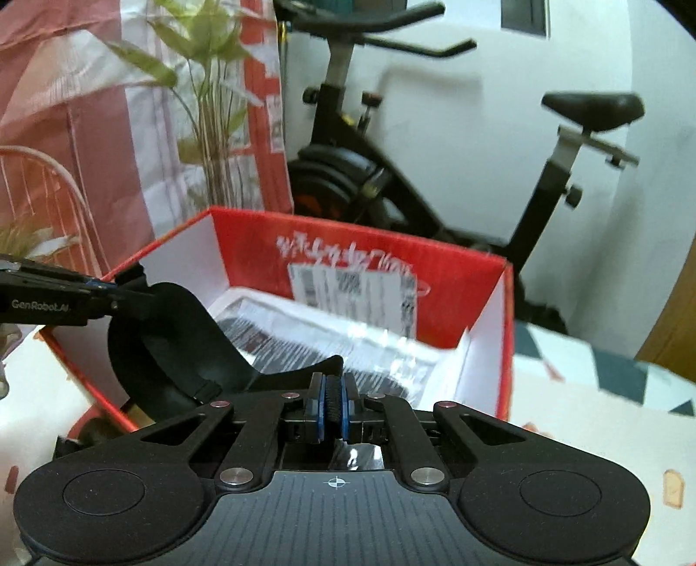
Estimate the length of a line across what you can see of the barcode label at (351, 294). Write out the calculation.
Actual size ≈ 12.8 cm
Edges: (290, 281), (417, 308)
Apparent size = √((417 − 290)² + (308 − 281)²) = 130 px
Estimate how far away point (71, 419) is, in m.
0.25
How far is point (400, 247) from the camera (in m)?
0.26
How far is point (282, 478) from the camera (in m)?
0.06
